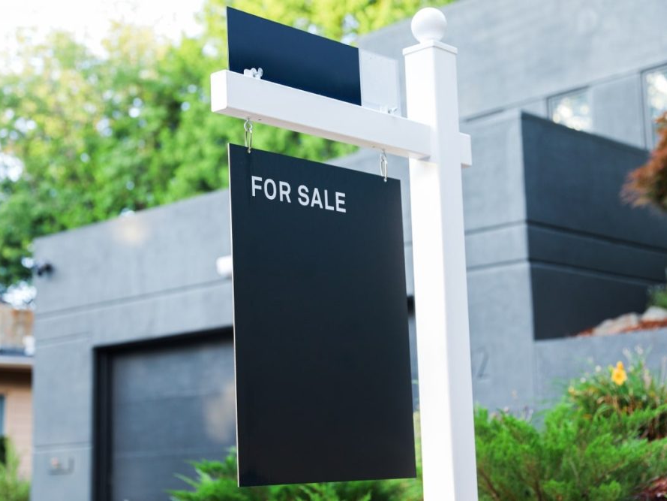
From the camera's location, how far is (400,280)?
380 cm

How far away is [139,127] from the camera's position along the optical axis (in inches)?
1103

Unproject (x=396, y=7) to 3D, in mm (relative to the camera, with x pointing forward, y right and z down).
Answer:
(24900, 1546, -5964)

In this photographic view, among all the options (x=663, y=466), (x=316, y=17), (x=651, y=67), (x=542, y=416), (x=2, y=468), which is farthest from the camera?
(x=316, y=17)

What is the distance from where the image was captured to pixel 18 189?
2806 centimetres

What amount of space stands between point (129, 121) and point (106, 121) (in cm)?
82

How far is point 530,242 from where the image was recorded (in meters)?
9.33

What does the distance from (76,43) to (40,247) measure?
1516cm

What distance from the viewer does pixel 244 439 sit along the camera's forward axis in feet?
10.4

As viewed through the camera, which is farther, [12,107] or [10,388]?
[12,107]

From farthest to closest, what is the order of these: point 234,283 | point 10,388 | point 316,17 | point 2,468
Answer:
point 316,17, point 10,388, point 2,468, point 234,283

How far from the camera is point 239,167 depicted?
3.31 metres

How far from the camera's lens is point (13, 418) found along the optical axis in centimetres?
2133

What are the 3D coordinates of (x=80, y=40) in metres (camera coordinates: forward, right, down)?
(28.79, -7.20, -5.99)

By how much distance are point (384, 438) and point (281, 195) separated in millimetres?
937

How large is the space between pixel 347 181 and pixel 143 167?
78.1ft

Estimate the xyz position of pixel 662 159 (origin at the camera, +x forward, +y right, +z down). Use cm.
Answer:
(892, 288, -79)

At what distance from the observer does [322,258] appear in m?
3.53

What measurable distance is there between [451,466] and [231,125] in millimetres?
20941

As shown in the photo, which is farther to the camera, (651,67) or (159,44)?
(159,44)

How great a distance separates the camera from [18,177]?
92.8 feet

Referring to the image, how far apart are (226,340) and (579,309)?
4361 mm

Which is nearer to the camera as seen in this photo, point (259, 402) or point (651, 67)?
point (259, 402)
